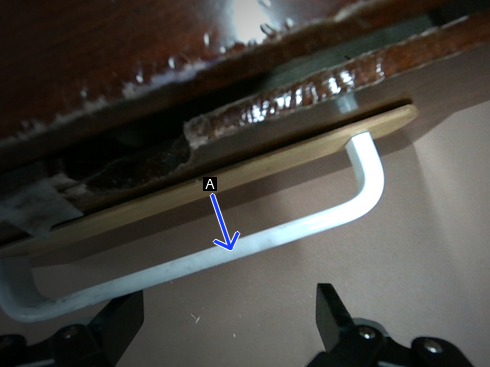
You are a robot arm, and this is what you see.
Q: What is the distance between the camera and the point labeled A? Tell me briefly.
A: About 11.8 centimeters.
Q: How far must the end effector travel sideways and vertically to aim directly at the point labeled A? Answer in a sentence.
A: Shift it 0.4 centimeters to the right and 4.2 centimeters up.
